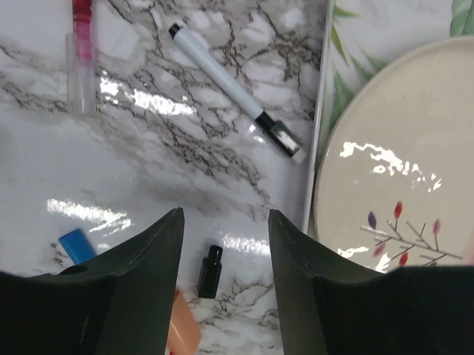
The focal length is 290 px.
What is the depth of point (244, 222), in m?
0.198
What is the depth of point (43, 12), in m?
0.155
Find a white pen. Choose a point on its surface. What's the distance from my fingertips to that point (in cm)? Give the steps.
Where the fingertips would meet: at (226, 217), depth ≈ 14.9 cm
White pen: at (185, 41), depth ≈ 16.9 cm
Forward = object depth - fingertip depth = 16.9 - 14.9 = 2.0 cm
Right of the fingertips ≈ -2.5 cm
Down from the fingertips ≈ -10.1 cm
Distance = √(forward² + right² + down²) = √(2.0² + (-2.5)² + (-10.1)²) = 10.6 cm
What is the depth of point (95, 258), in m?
0.087
